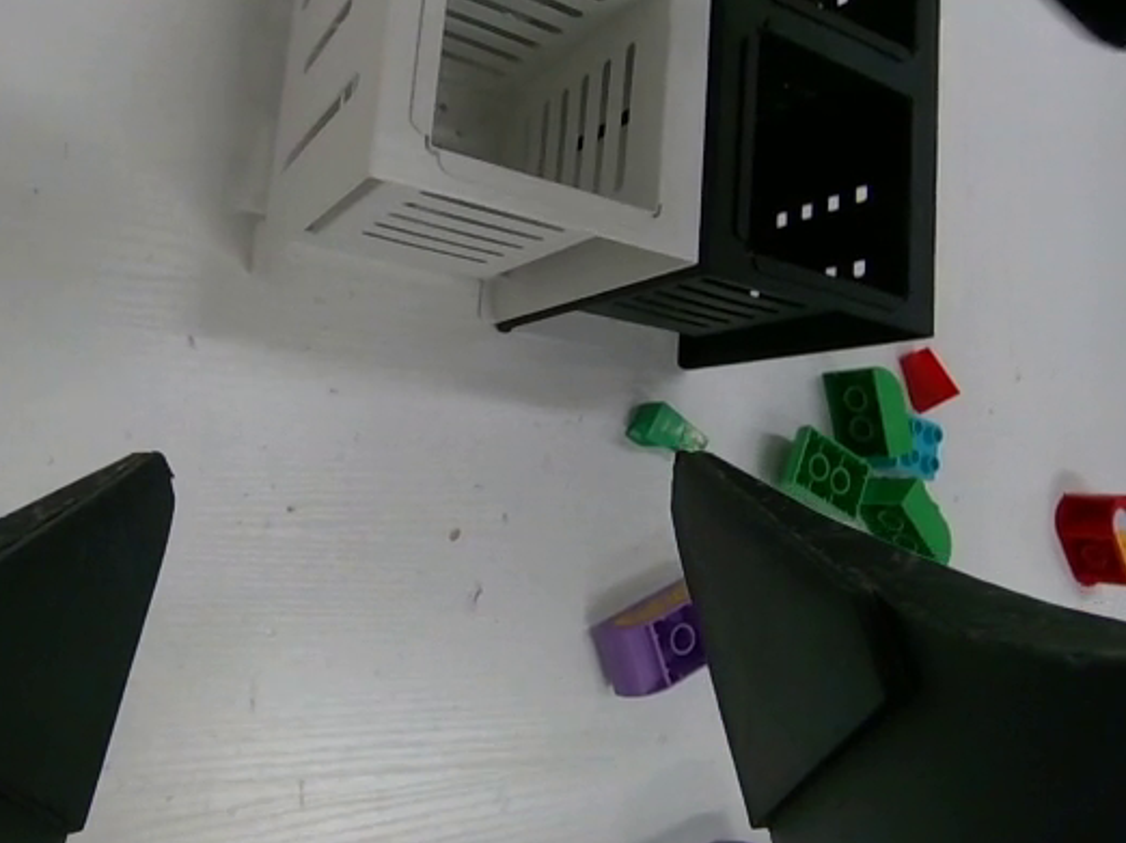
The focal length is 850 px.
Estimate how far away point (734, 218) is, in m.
0.26
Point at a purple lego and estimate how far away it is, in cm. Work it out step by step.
Pixel: (650, 652)
Opposite edges: (634, 607), (673, 684)
Span in pixels = √((673 − 634)² + (684 − 607)²) = 86 px
True span ≈ 3.7 cm
Distance from the camera = focal length × true span ÷ span in pixels = 850 × 3.7 ÷ 86 = 36.6 cm
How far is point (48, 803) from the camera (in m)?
0.11
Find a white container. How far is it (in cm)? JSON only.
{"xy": [492, 119], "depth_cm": 34.8}
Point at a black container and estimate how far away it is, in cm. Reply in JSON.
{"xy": [818, 195], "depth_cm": 33.5}
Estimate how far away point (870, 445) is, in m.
0.43
